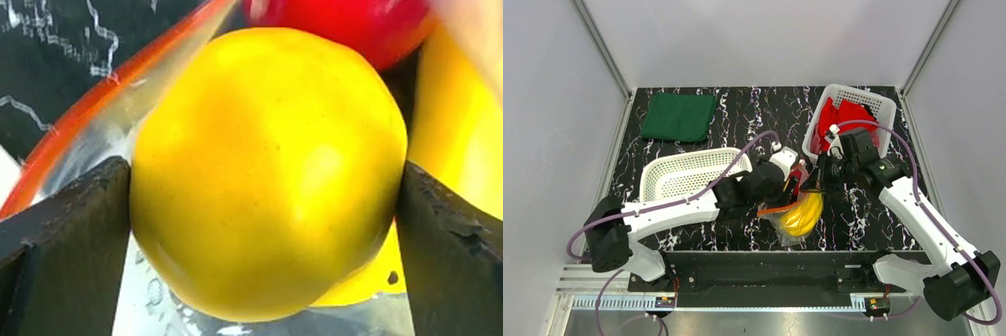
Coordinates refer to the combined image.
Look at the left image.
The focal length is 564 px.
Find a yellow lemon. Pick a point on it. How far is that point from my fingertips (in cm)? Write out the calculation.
Where the fingertips would meet: pixel (268, 174), depth ≈ 14.9 cm
Yellow lemon: pixel (267, 169), depth ≈ 12.2 cm
Forward = object depth - fingertip depth = 12.2 - 14.9 = -2.7 cm
Right of the fingertips ≈ 0.0 cm
Down from the fingertips ≈ -0.5 cm
Straight-line distance = √(forward² + right² + down²) = √((-2.7)² + 0.0² + (-0.5)²) = 2.7 cm
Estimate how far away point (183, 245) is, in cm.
12.6
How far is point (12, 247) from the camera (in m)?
0.09
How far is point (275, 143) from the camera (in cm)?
12.4
